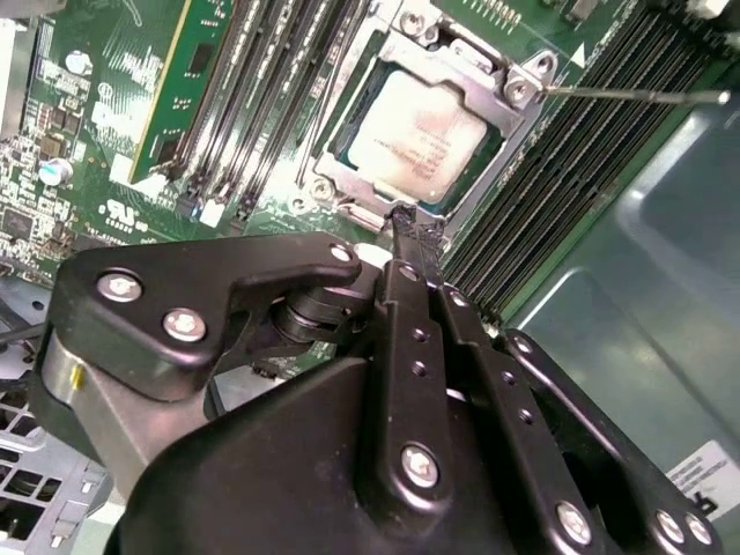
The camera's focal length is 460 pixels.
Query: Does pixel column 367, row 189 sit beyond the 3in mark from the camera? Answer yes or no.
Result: Yes
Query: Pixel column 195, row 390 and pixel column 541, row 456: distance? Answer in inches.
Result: 2.2in
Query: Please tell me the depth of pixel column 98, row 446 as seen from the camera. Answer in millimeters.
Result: 69mm
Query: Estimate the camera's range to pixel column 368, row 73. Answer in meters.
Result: 0.163m
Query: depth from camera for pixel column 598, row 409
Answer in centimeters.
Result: 10.6cm
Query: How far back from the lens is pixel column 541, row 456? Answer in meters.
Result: 0.075m
